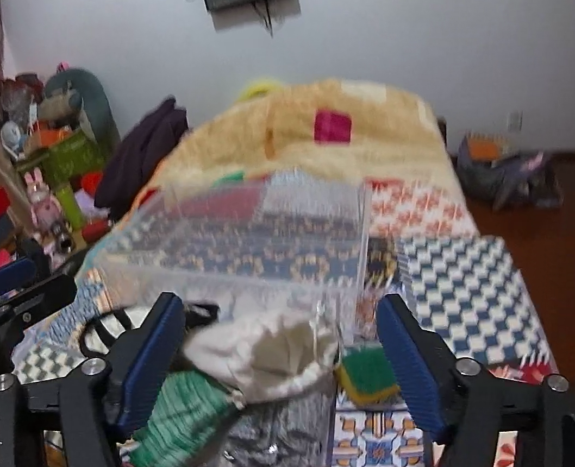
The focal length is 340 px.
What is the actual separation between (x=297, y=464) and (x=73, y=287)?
17.1 cm

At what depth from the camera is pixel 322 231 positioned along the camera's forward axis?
410 millimetres

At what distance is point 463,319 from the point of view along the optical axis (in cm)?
27.4

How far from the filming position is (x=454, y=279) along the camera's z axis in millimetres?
316

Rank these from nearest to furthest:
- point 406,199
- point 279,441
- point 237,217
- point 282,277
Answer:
point 279,441 < point 282,277 < point 237,217 < point 406,199

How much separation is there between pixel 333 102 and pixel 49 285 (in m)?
0.74

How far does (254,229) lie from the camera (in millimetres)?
437

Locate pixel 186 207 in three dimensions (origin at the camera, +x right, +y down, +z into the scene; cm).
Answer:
(-13.4, -3.4, 43.2)

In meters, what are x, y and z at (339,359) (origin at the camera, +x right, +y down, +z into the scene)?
(0.038, 0.092, 0.233)

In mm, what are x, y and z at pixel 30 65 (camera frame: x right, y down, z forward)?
(-1693, -1089, 1522)

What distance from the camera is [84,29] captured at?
1.38 meters

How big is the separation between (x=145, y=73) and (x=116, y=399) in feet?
6.08

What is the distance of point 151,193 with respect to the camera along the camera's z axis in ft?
2.56

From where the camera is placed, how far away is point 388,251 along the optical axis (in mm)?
365

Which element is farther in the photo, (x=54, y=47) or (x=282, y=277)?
(x=54, y=47)

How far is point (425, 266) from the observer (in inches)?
13.30

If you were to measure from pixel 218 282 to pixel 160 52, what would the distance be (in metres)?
1.64

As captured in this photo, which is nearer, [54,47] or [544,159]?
[544,159]

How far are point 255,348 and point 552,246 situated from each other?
1305 mm

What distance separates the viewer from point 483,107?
4.518ft

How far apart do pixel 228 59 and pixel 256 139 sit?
36.74 inches

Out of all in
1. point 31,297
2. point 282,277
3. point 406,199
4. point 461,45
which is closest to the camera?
point 31,297

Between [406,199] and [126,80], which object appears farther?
[126,80]
